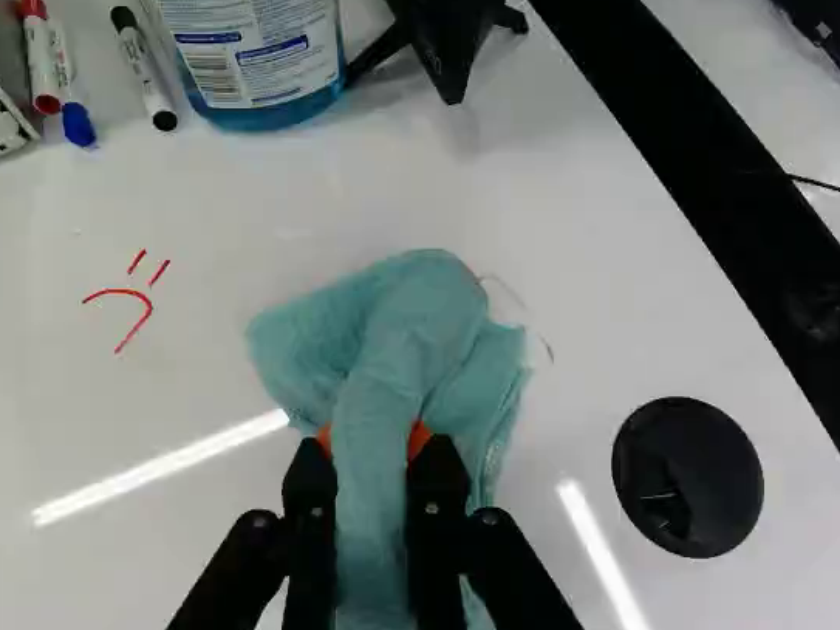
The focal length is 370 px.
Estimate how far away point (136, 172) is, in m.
0.263
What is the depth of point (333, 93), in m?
0.265
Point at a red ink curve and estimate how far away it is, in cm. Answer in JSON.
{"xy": [149, 307], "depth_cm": 24.1}
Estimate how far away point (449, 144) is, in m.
0.266
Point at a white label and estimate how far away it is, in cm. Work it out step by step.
Location: (256, 45)
Endpoints: (175, 41), (338, 41)
Apparent size = 338 - 175 = 163 px
Real size ≈ 9.4 cm
Depth = focal length * real size / apparent size = 370 * 9.4 / 163 = 21.3 cm
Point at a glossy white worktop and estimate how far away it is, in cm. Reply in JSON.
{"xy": [23, 410], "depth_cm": 22.6}
